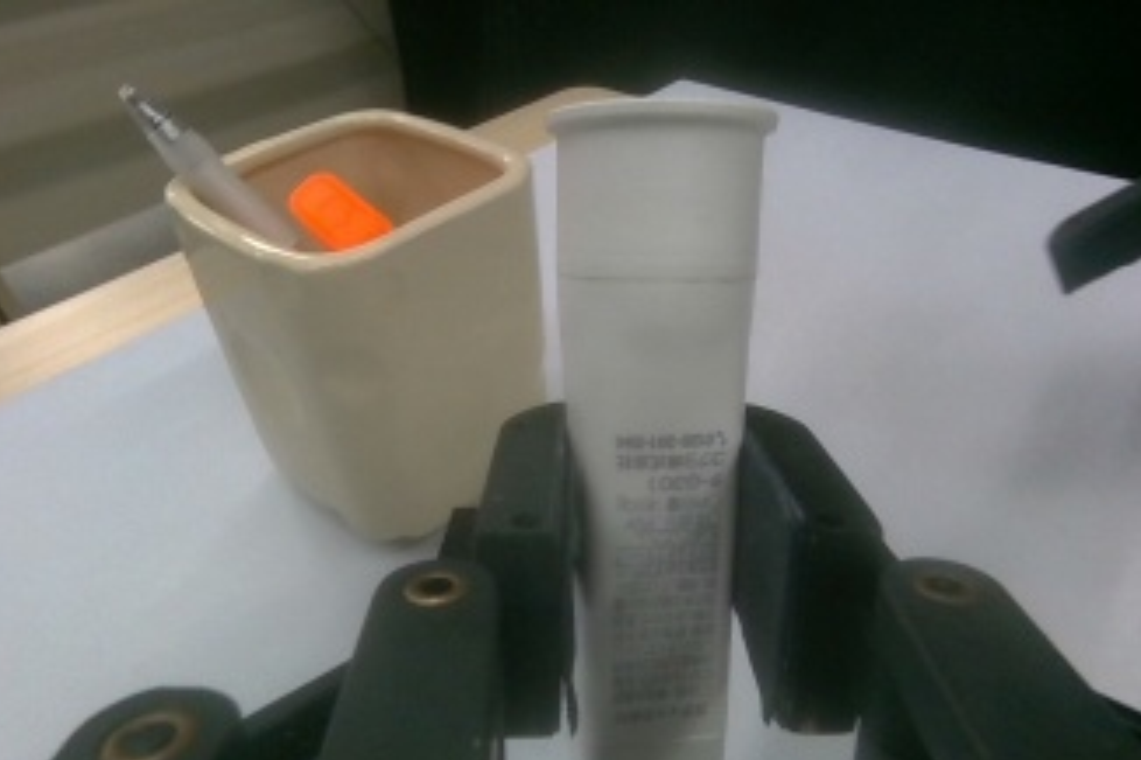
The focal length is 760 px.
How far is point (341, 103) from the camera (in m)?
1.71
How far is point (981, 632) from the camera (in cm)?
6.3
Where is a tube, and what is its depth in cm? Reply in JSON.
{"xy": [659, 159], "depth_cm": 7.6}
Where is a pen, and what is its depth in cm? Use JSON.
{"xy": [183, 148], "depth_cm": 19.6}
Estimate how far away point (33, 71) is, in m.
1.20
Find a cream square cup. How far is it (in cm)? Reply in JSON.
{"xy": [379, 334], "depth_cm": 18.8}
